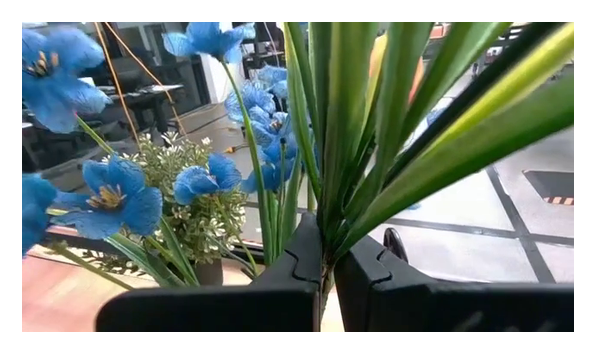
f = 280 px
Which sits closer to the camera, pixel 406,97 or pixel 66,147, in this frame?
Pixel 406,97.
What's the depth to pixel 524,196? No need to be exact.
Around 7 feet.
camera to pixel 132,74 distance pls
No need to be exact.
Around 9 feet.
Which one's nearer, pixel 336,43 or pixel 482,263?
Pixel 336,43.
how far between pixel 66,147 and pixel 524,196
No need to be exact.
Around 15 feet.
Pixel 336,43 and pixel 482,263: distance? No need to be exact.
Around 6 feet.
